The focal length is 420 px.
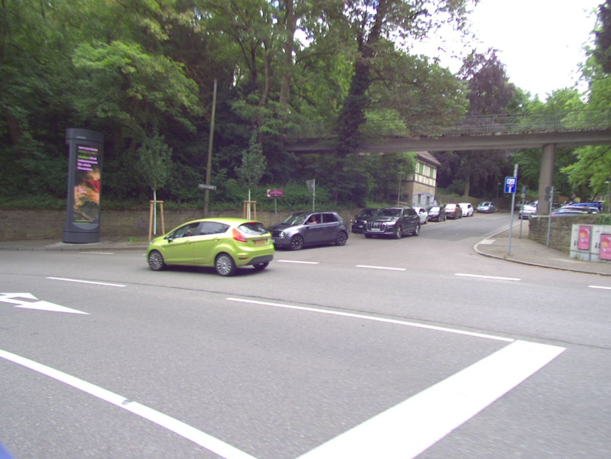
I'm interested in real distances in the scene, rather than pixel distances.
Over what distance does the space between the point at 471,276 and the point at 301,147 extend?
974 inches

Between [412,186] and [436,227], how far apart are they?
10828 mm

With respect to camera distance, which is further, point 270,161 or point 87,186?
point 270,161

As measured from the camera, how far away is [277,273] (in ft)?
36.9

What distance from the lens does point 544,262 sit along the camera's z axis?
1426cm

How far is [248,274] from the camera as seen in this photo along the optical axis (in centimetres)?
1022

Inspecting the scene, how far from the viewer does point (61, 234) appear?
1811 cm

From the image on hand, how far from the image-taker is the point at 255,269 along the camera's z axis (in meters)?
10.2

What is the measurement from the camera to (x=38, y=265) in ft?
45.1

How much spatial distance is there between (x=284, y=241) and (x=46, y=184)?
18.0m

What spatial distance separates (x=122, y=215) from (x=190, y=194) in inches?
150

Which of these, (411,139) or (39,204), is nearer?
(39,204)

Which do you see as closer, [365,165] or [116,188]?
[116,188]

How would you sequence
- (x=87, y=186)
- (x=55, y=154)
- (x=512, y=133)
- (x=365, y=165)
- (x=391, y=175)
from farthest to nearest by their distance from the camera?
(x=391, y=175), (x=365, y=165), (x=512, y=133), (x=55, y=154), (x=87, y=186)

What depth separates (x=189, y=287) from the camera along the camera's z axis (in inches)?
363

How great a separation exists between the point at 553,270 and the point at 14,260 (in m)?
17.9

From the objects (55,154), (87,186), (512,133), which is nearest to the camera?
(87,186)

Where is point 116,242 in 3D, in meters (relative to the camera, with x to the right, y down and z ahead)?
(-8.84, 0.57, 20.02)

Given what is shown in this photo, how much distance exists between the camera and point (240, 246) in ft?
34.0

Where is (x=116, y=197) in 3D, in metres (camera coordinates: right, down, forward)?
(-10.47, -1.71, 23.67)

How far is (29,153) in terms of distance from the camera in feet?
76.7

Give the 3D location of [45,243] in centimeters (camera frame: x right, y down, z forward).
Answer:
(-1207, 63, 1994)

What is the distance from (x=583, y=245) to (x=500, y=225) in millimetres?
23338
